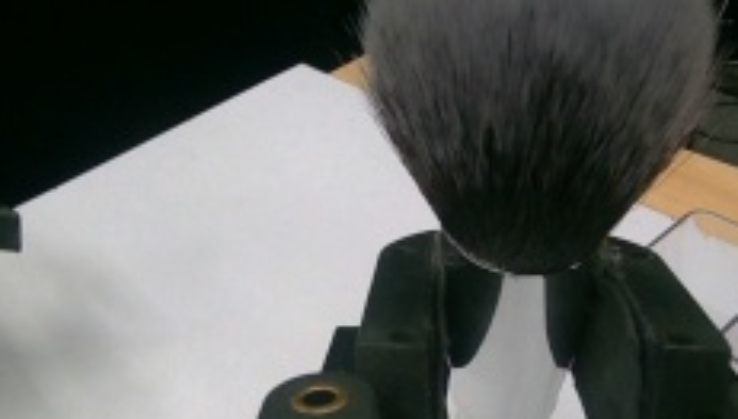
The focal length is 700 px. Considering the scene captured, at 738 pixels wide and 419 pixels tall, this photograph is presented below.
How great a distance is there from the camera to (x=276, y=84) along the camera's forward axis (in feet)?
2.188

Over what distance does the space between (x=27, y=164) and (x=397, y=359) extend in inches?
44.41

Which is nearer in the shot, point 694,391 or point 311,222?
point 694,391

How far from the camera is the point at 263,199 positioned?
20.47 inches

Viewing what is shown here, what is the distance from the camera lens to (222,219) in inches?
20.18

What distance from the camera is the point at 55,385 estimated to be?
40.9 centimetres

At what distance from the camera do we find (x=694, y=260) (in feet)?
0.869

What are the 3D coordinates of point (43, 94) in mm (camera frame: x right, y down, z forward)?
(-461, -161, 1081)

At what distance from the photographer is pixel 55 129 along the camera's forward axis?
1108 millimetres

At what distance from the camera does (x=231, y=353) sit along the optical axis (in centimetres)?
40.1

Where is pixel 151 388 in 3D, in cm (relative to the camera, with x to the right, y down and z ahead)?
(-11.8, 9.9, 39.2)

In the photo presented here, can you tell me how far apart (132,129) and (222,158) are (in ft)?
2.267

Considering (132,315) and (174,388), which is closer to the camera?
(174,388)

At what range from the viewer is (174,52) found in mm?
1241

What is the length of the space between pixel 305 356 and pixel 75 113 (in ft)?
2.859

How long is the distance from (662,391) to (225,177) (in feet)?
1.665

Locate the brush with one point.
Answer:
[525,183]

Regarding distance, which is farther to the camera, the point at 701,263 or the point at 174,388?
the point at 174,388
